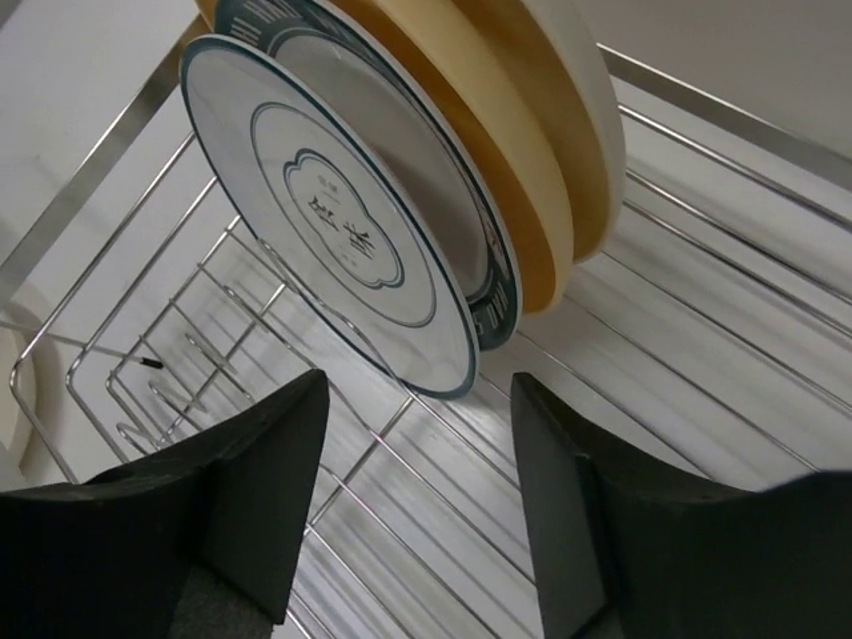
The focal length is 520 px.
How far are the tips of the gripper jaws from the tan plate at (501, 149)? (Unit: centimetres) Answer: 6.8 centimetres.
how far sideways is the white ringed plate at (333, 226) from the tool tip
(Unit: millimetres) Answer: Approximately 40 millimetres left.
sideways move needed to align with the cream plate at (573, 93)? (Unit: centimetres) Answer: Just about 4.1 centimetres right.
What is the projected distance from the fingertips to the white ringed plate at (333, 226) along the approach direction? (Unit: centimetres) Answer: 9.2 centimetres from the fingertips.
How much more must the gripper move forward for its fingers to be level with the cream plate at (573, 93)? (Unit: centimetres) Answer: Around 5.0 centimetres to go.
